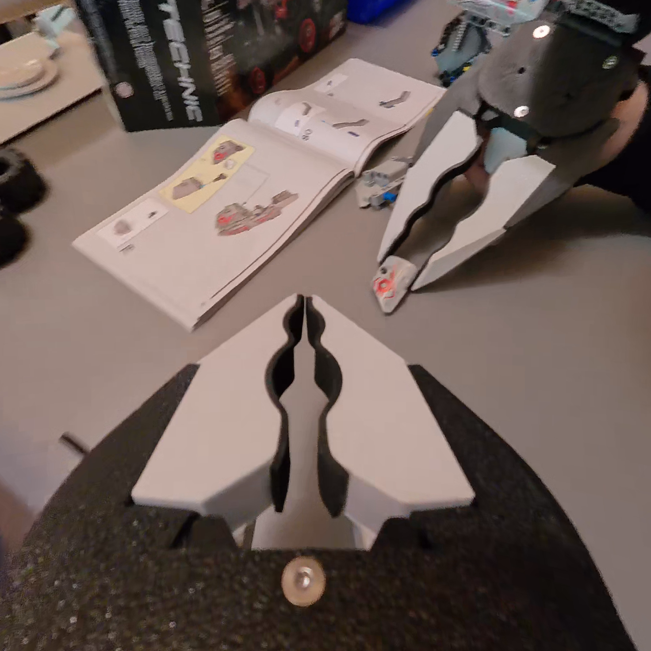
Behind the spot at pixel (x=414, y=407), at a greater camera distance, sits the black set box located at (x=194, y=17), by 19.4 centimeters.
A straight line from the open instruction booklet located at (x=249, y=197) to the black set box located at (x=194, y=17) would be 14.1 centimeters long.
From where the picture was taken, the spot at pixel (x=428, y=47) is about 46.4 centimeters away.
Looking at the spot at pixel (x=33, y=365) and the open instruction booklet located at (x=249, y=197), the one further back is the open instruction booklet located at (x=249, y=197).
